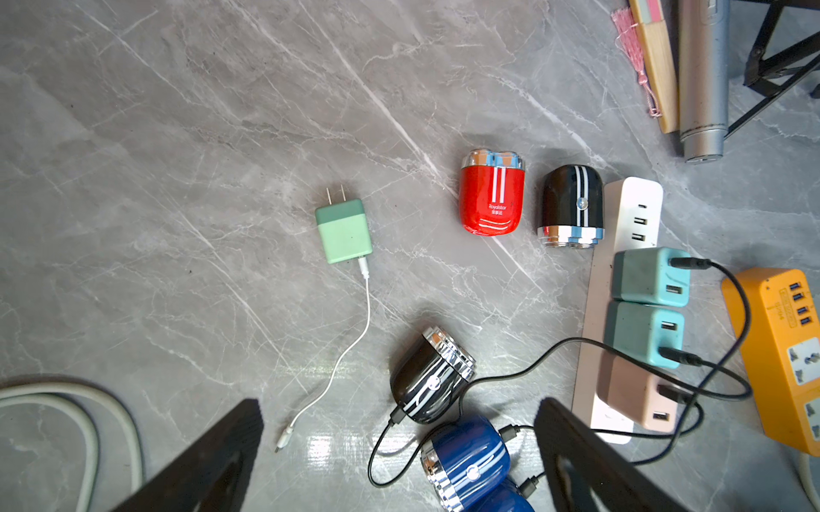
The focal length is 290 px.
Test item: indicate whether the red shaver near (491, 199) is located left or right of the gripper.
Right.

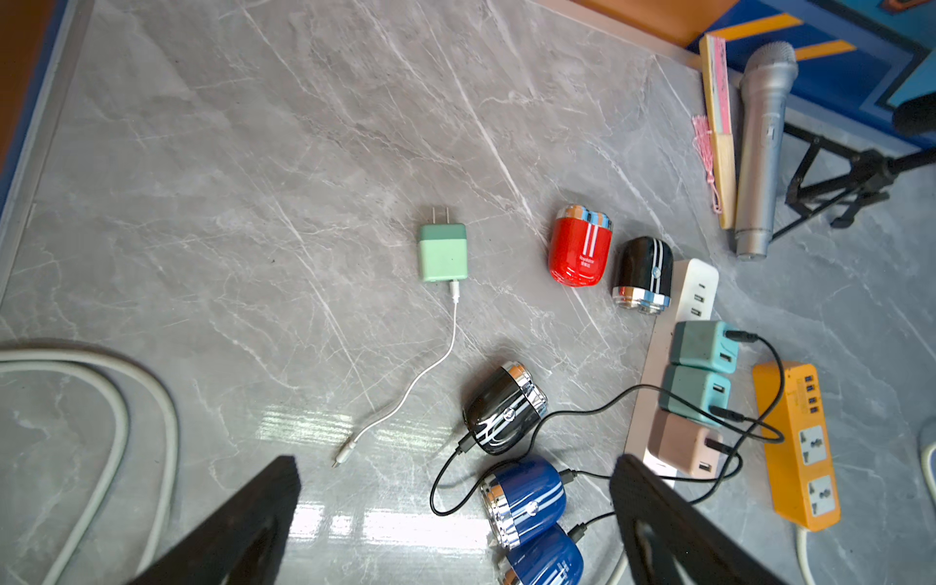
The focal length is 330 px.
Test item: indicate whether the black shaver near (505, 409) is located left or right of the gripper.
Right.

